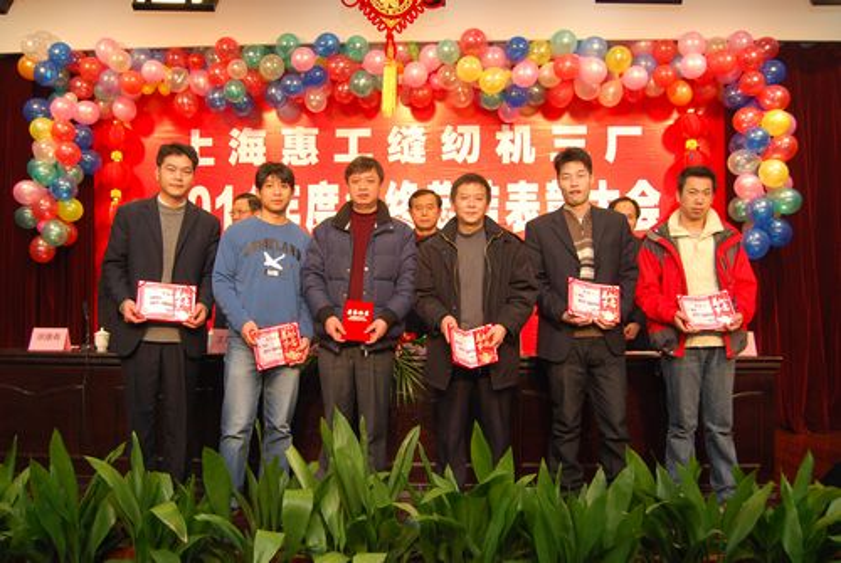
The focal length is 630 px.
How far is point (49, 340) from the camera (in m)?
3.805
